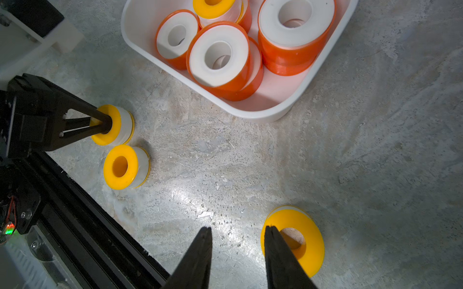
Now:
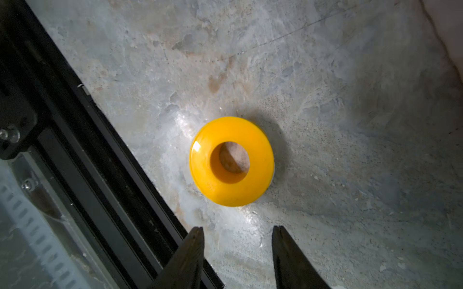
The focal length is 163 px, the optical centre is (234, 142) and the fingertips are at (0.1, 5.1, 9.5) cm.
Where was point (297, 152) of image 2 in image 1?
[159, 150]
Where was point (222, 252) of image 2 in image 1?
[141, 228]
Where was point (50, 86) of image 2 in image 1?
[49, 180]
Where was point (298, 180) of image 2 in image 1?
[164, 163]
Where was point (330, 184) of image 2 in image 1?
[177, 156]
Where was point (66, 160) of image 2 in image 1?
[56, 217]
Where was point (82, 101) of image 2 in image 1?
[63, 179]
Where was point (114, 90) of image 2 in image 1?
[77, 165]
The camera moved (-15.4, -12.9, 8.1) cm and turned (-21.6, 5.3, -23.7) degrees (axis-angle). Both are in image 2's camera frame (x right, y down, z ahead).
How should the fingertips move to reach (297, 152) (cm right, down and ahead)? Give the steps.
Match in image 1: (159, 150)
Lens distortion: small
With the camera's turn undone = (159, 150) rotated by (21.6, -5.3, 23.7) degrees = (149, 47)
Parallax in x = 149 - 297 = -148 px
Pixels from centre = 149 - 234 = -85 px
Depth = (focal length * move right - pixels from centre * move ahead) / parallax = (163 * (-15.4) - (-85) * 8.1) / (-148) = (-2510.2 - (-688.5)) / (-148) = -1821.7 / (-148) = 12.3 cm
Right of the camera = (x - centre x) * depth / focal length = (297 - 234) * 12.3 / 163 = 4.8 cm
Down from the camera = (y - centre y) * depth / focal length = (152 - 142) * 12.3 / 163 = 0.8 cm
Offset = (right, down, depth) - fingertips = (4.8, 0.8, 12.3) - (0.1, 5.1, 9.5) = (4.7, -4.3, 2.8) cm
Is that point where the fingertips would close? no
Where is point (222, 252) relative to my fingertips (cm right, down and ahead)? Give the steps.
Match in image 1: (141, 228)
Lens distortion: small
With the camera's turn undone = (141, 228) rotated by (21.6, -5.3, 23.7) degrees = (114, 119)
Parallax in y = 119 - 252 = -133 px
Pixels from centre = 119 - 142 = -23 px
Depth = (focal length * move down - pixels from centre * move ahead) / parallax = (163 * (-12.9) - (-23) * 8.1) / (-133) = (-2102.7 - (-186.3)) / (-133) = -1916.4 / (-133) = 14.4 cm
Right of the camera ~ -1.0 cm
Down from the camera ~ 9.0 cm
Offset = (right, down, depth) - fingertips = (-1.0, 9.0, 14.4) - (0.1, 5.1, 9.5) = (-1.1, 3.9, 4.9) cm
Is that point where the fingertips would close? no
